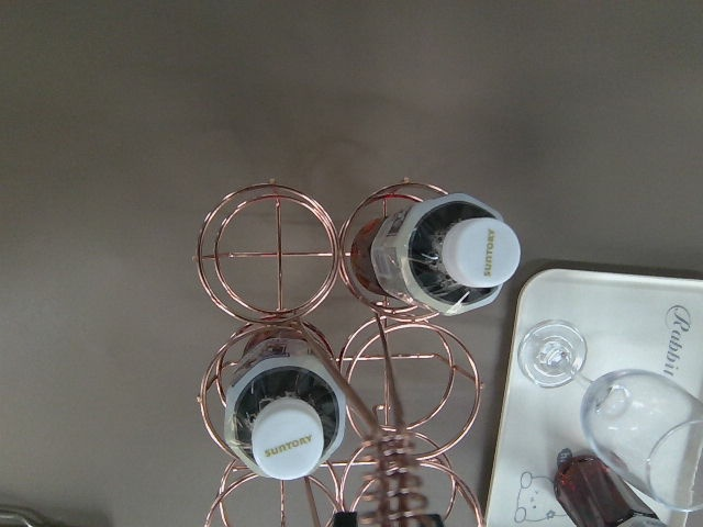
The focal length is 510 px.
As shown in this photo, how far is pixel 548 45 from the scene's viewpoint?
0.437 metres

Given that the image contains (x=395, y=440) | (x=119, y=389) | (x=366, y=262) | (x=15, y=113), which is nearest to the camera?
(x=395, y=440)

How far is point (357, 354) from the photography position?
48.3cm

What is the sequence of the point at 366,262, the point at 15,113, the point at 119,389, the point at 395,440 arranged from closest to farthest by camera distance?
the point at 395,440, the point at 366,262, the point at 15,113, the point at 119,389

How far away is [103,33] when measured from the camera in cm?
41.3

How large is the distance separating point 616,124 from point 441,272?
311mm

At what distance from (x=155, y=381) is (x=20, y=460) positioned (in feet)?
0.510

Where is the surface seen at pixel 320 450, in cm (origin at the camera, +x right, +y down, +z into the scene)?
(-1.4, 8.4, 23.2)

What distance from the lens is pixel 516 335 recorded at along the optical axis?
1.577ft

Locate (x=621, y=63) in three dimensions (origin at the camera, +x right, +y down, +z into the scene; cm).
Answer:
(23.4, -17.7, 44.4)

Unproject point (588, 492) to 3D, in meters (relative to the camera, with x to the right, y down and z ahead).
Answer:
(0.209, 0.200, 0.450)

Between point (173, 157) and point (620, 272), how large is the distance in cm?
42.3

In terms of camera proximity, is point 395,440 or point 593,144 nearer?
point 395,440

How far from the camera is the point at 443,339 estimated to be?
1.600ft

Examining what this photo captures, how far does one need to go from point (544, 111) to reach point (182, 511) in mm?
513

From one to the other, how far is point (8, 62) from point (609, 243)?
1.786 feet

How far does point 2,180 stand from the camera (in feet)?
1.421

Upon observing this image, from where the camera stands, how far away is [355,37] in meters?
0.426

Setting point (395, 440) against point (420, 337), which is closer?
point (395, 440)

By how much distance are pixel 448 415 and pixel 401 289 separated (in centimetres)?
27.3

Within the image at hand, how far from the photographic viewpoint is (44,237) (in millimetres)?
446

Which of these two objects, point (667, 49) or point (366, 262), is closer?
point (366, 262)

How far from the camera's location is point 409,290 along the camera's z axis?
0.270 m
